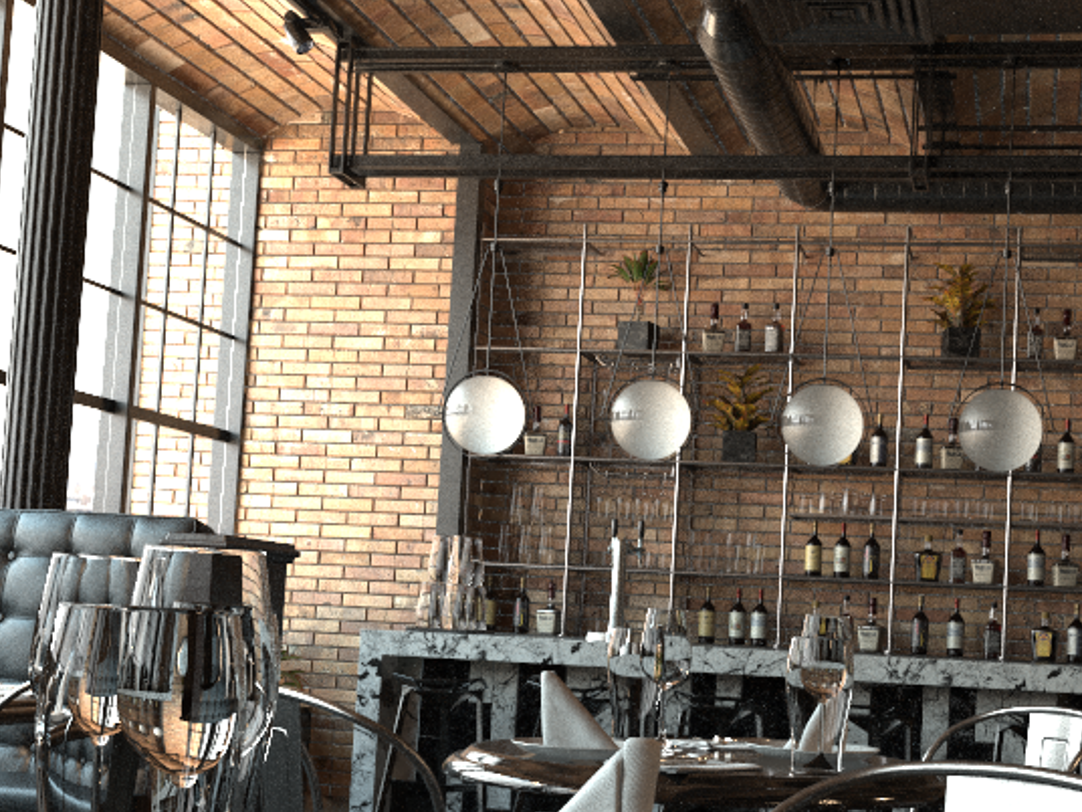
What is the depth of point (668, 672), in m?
3.10
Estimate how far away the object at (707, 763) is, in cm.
275.9
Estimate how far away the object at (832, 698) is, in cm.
291.5
